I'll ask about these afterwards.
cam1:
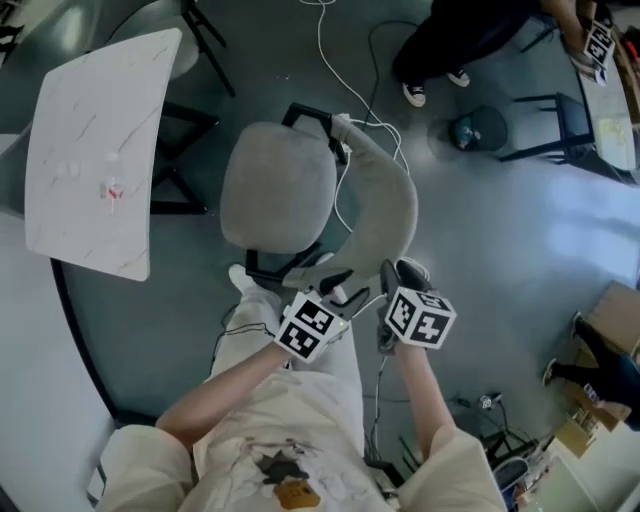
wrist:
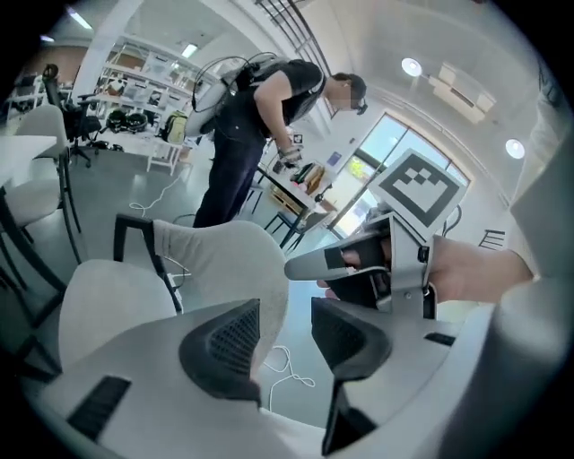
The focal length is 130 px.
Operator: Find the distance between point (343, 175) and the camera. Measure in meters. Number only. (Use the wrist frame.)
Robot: 3.88
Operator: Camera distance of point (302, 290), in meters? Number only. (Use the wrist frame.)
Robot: 1.49
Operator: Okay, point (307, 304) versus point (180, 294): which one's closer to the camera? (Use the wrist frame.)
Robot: point (180, 294)
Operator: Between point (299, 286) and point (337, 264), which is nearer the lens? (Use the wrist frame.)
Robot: point (337, 264)
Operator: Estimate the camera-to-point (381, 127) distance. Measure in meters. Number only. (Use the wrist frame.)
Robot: 3.16
